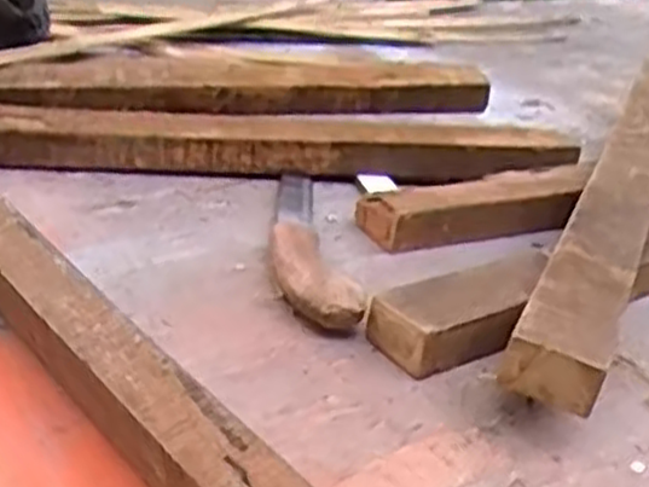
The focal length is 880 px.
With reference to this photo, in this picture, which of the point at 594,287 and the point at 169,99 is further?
the point at 169,99

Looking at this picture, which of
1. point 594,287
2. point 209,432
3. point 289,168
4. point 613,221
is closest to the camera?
point 209,432

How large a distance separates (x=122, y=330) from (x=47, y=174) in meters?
0.36

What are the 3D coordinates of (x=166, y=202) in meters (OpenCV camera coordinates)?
(-0.140, -0.036, 0.772)

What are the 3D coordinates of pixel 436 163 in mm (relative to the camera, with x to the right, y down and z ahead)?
(112, -79, 876)

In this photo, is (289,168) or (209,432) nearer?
(209,432)

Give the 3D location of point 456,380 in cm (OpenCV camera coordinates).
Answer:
(8.9, 9.2, 59.3)

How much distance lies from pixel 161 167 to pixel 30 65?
0.656ft

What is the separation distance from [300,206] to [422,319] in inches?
8.93

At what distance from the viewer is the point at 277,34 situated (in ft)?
4.12

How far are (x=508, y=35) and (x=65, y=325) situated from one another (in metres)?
1.16

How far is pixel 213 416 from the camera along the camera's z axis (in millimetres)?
421

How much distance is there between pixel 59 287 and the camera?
0.50 m

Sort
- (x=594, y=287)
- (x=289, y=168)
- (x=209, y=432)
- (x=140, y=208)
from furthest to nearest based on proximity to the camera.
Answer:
(x=289, y=168) → (x=140, y=208) → (x=594, y=287) → (x=209, y=432)

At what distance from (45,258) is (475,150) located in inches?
18.77

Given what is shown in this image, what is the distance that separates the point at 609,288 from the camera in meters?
0.59

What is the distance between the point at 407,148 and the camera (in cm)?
87.1

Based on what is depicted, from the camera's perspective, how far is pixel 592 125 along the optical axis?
1.15m

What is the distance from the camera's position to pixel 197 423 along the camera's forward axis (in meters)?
0.42

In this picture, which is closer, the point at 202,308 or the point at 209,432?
the point at 209,432

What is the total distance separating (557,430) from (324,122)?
43.5 centimetres

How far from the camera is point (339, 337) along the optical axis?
2.039 feet

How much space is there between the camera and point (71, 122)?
80.1 cm
